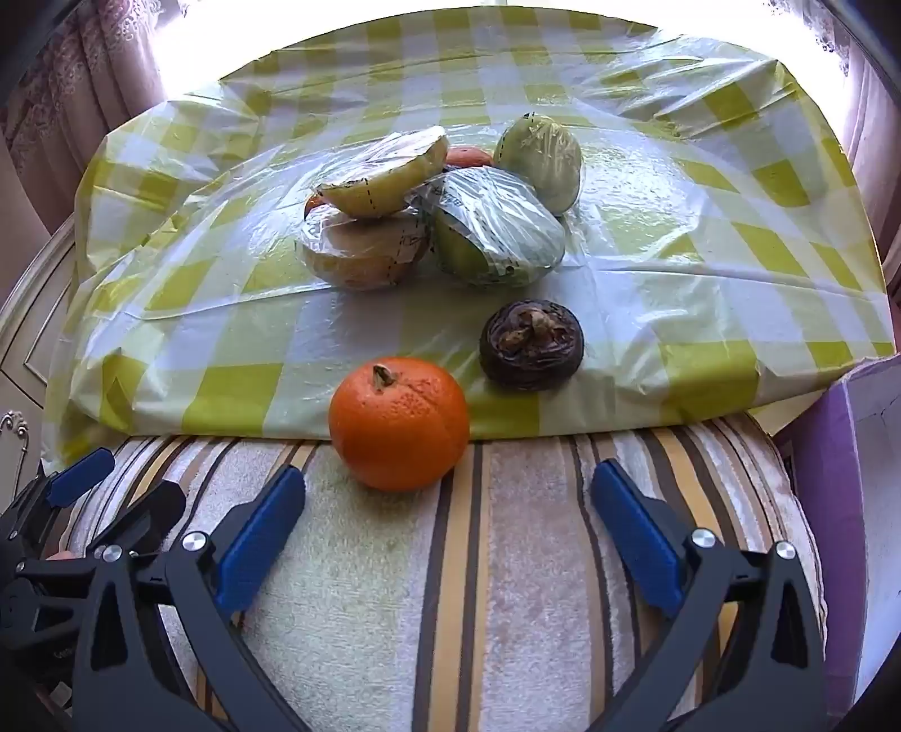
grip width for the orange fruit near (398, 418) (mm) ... 43
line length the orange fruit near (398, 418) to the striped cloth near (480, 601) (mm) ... 58
